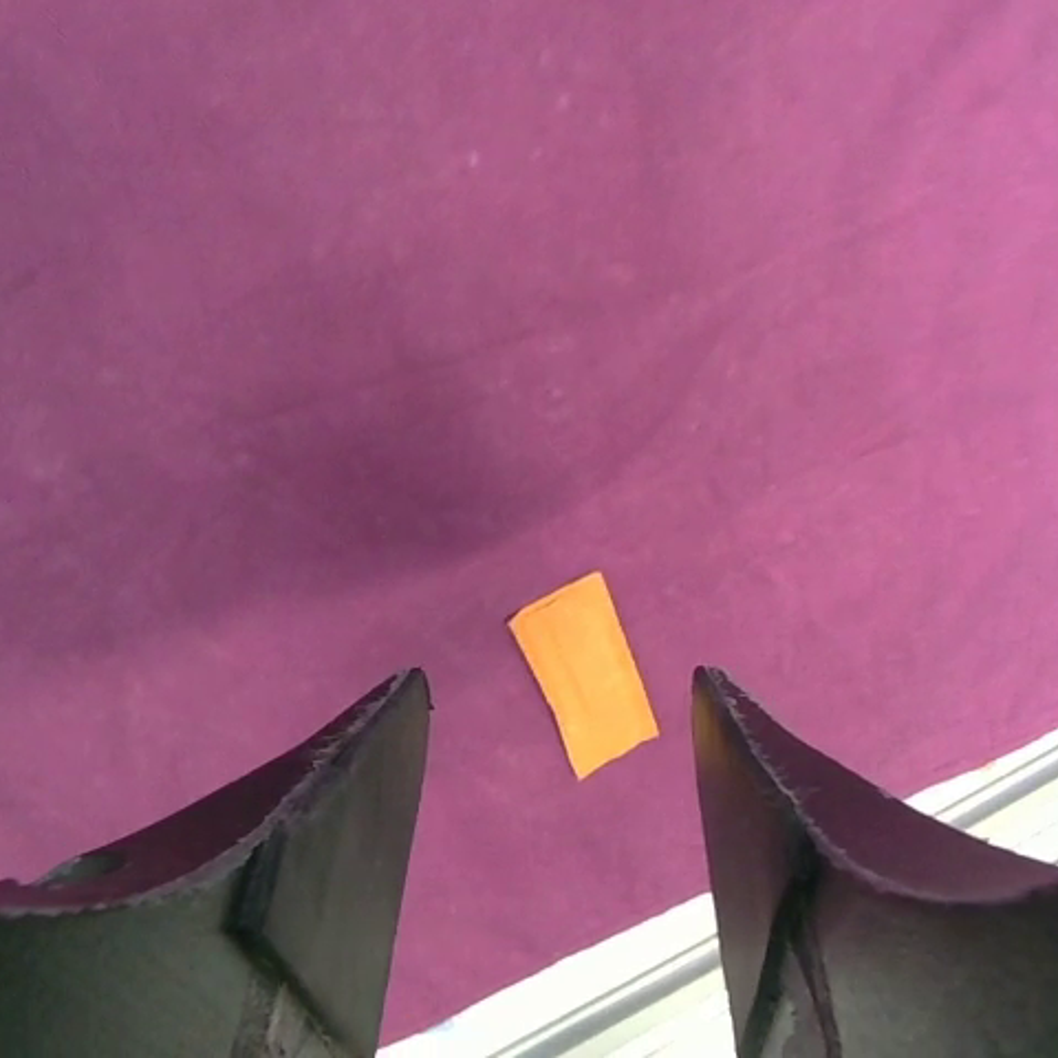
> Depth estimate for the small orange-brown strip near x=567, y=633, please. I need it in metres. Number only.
0.204
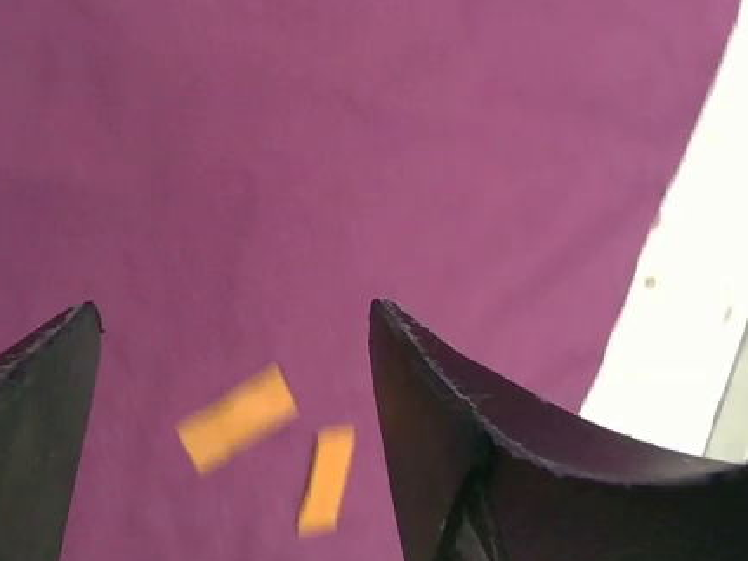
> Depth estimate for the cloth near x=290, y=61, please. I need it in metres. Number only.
0.292
